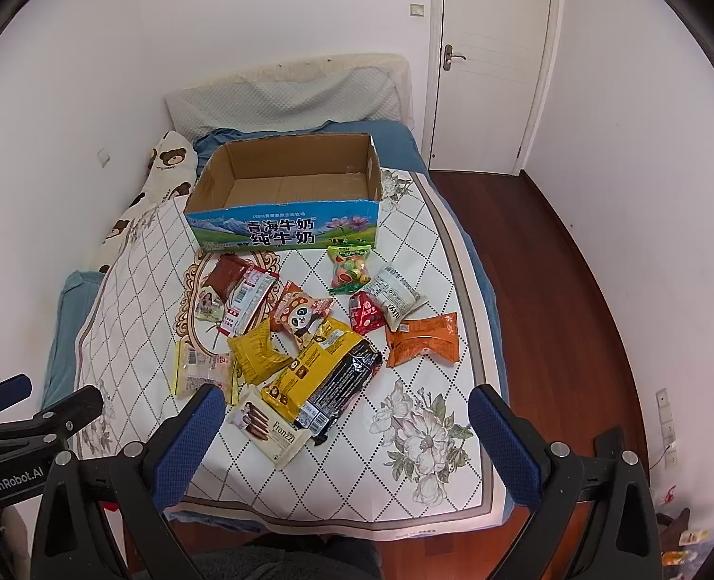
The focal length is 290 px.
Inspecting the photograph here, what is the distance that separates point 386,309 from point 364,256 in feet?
0.351

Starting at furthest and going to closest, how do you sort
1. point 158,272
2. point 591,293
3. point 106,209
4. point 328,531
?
point 591,293, point 106,209, point 158,272, point 328,531

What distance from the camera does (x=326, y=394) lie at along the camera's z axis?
399 mm

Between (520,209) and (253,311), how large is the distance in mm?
1747

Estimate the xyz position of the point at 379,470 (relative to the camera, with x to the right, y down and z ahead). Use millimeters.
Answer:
(33, 255, 369)

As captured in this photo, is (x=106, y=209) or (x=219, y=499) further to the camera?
(x=106, y=209)

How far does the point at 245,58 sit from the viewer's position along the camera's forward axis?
1092 mm

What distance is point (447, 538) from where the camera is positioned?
794 mm

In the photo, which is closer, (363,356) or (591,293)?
(363,356)

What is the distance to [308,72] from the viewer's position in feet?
3.940

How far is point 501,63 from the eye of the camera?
1157 mm

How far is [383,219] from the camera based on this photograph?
57.7cm

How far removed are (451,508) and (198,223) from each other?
613mm

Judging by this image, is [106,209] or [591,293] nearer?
[106,209]

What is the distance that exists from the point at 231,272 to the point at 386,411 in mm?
368

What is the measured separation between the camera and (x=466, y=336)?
0.448 m

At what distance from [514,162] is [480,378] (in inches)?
75.41

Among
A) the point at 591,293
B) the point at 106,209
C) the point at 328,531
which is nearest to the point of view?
the point at 328,531

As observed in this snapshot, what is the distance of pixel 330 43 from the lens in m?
1.103

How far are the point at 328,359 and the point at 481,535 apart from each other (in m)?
1.047

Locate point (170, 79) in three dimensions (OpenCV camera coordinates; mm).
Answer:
(-984, -1147, 1063)

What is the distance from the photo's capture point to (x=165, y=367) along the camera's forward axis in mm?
454

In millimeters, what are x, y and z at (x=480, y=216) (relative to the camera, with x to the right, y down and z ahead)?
(712, -424, 1590)
